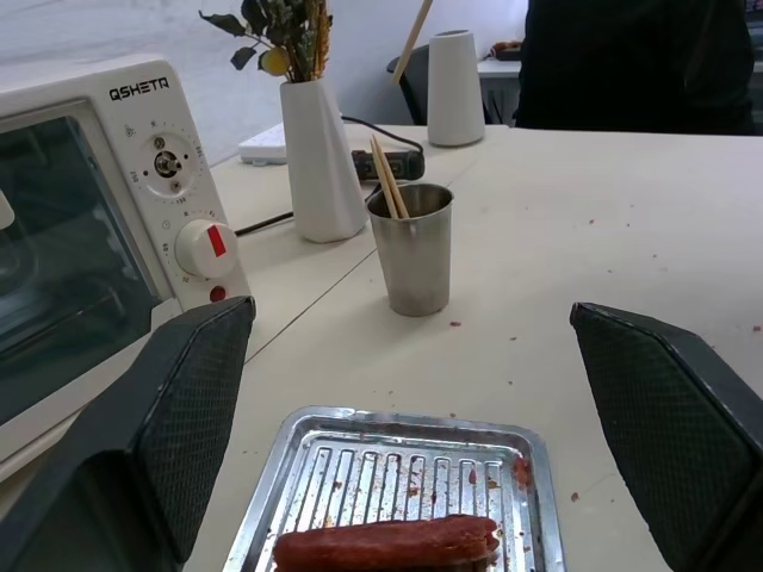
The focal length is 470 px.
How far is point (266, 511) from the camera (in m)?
0.230
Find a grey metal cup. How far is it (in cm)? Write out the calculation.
Position in the image: (414, 244)
Opposite edges: (406, 185), (436, 311)
Size in the image = sqrt((436 - 406)^2 + (311 - 185)^2) = 130 px
Actual size: about 10.4 cm
Distance from the camera = focal length * actual size / size in the image = 470 * 10.4 / 130 = 37.6 cm
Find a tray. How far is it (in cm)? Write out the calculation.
Position in the image: (342, 467)
Opposite edges: (256, 489), (552, 489)
Size in the image = 552 - 256 = 296 px
Actual size: about 14.5 cm
Distance from the camera = focal length * actual size / size in the image = 470 * 14.5 / 296 = 23.0 cm
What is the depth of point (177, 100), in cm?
28.3
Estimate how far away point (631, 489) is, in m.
0.079
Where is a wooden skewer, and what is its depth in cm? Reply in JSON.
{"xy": [396, 197], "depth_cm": 36.3}
